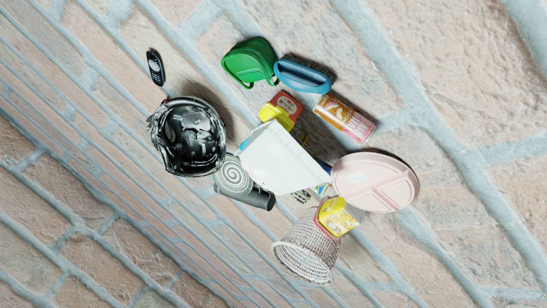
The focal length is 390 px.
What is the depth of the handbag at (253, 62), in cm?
94.7
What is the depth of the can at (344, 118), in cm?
91.5
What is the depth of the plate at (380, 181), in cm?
103.3
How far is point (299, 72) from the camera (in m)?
0.855
